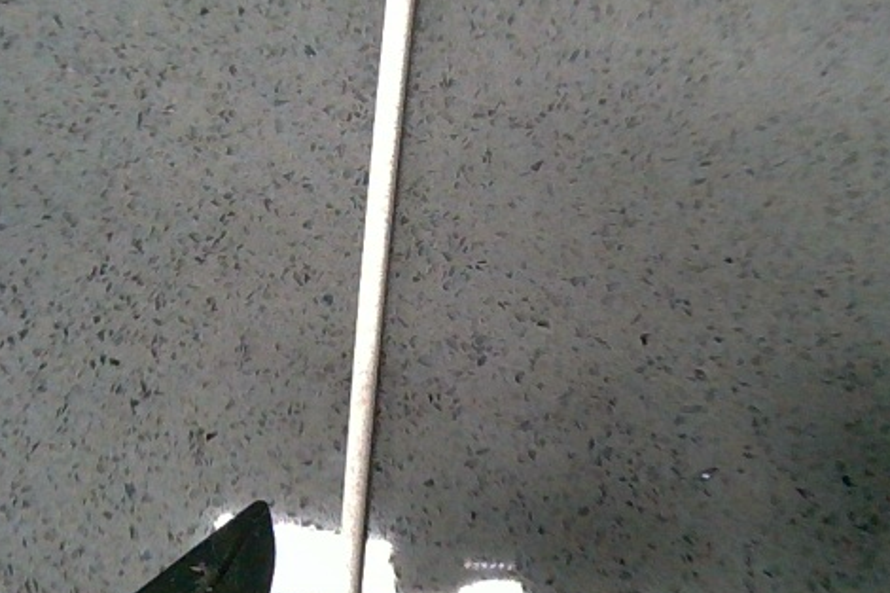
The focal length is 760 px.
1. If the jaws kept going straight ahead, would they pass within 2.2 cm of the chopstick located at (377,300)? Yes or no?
No.
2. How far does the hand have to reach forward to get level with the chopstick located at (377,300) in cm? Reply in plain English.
10.0 cm from the fingertips.
